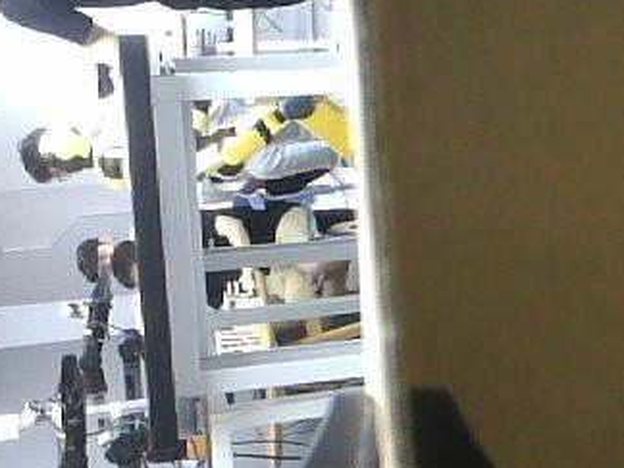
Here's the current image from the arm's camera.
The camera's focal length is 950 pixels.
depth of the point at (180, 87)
It's 1.65 m away.
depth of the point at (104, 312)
That's 2.38 m.
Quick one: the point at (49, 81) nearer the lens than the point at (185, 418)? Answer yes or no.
No.
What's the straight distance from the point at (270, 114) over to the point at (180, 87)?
Estimated: 1.83 m.
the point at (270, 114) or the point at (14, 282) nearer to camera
The point at (270, 114) is in front.
